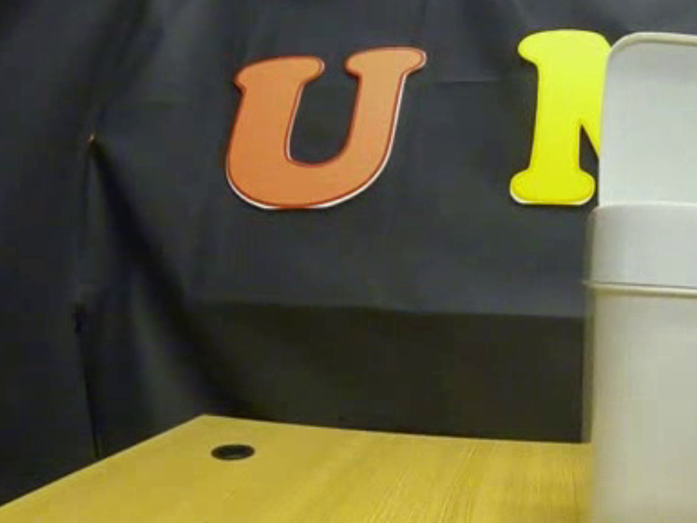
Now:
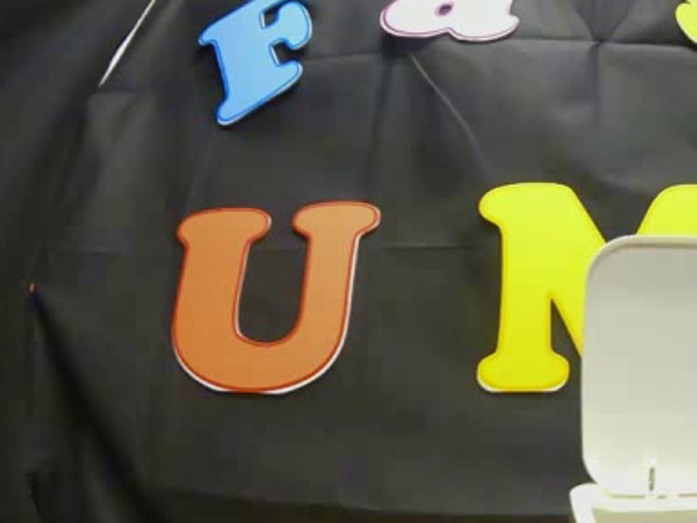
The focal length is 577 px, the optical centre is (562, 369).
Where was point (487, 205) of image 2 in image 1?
[525, 47]
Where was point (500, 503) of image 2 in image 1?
[525, 304]
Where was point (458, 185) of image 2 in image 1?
[500, 33]
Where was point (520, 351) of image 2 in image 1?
[550, 169]
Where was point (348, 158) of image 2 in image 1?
[397, 14]
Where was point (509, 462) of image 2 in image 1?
[536, 266]
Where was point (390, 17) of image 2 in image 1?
out of view
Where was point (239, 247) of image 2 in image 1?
[293, 87]
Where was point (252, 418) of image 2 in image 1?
[297, 233]
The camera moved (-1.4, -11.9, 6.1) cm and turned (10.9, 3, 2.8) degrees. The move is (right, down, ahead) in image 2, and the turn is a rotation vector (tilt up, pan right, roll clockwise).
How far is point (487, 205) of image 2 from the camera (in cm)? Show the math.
Match in image 1: (525, 47)
Lens distortion: too large to triangulate
Depth ≈ 69.8 cm
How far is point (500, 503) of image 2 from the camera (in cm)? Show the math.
Match in image 1: (525, 304)
Lens distortion: too large to triangulate
Depth ≈ 62.4 cm
